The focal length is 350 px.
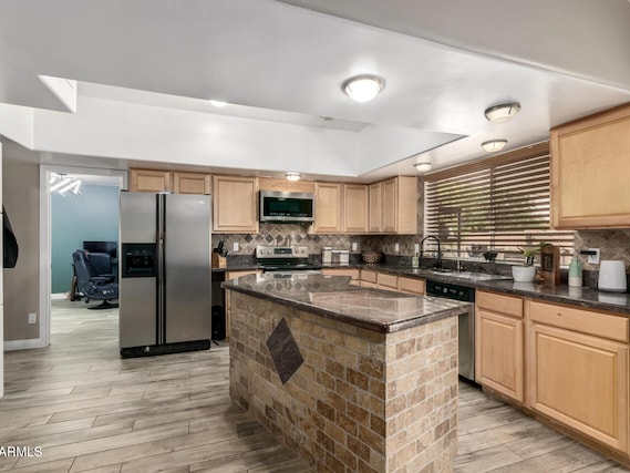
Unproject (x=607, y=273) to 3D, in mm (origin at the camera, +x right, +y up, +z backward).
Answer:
(2054, -257, -2436)

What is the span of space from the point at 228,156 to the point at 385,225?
2293mm

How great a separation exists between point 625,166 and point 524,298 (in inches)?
41.3

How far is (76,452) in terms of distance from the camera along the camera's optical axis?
2.12 meters

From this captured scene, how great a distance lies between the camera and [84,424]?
243 centimetres

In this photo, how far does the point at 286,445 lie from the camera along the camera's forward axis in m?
2.14

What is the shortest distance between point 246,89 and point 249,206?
267cm

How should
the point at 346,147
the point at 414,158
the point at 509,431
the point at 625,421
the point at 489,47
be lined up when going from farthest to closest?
the point at 346,147 → the point at 414,158 → the point at 509,431 → the point at 625,421 → the point at 489,47

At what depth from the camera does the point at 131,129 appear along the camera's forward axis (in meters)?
3.77

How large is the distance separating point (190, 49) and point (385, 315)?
59.7 inches

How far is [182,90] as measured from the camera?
206 centimetres

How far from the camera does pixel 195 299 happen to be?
4098 mm

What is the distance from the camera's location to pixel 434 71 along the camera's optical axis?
181 centimetres

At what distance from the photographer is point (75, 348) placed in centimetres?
411

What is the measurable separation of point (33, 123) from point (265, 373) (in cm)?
333

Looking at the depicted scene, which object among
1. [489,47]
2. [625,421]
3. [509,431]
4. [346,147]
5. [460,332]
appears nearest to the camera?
[489,47]

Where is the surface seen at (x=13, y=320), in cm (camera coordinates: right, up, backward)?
(-350, -98, -408)

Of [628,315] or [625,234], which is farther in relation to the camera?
[625,234]

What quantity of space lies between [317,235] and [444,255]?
6.24 ft

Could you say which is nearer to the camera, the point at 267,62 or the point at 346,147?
the point at 267,62

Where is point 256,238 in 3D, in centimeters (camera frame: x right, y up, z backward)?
(-84, -3, -500)

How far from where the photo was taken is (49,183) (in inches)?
168

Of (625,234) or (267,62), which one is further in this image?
(625,234)
